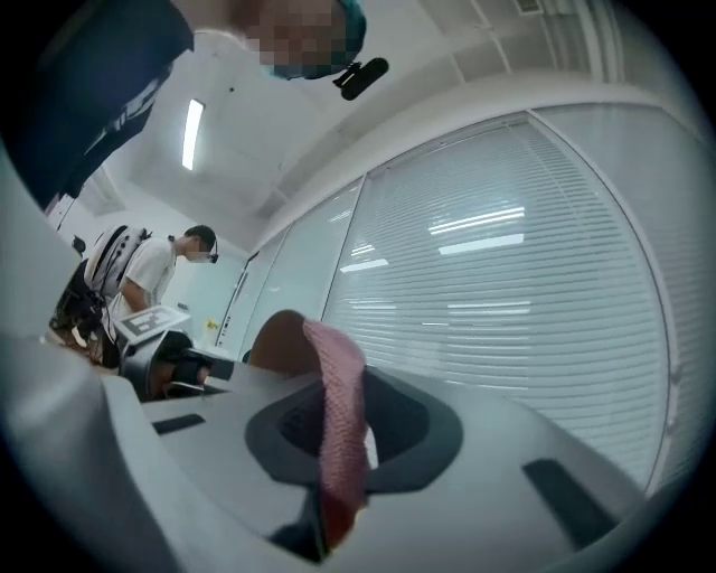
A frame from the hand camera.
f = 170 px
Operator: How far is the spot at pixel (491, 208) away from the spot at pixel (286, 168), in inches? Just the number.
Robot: 97.8
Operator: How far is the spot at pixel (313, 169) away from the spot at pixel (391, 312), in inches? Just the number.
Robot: 92.3
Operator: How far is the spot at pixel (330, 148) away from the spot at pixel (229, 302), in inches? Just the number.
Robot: 120.3
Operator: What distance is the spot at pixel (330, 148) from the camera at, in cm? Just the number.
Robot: 174.0
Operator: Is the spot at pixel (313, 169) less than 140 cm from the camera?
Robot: no
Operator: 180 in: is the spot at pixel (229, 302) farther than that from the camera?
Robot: no
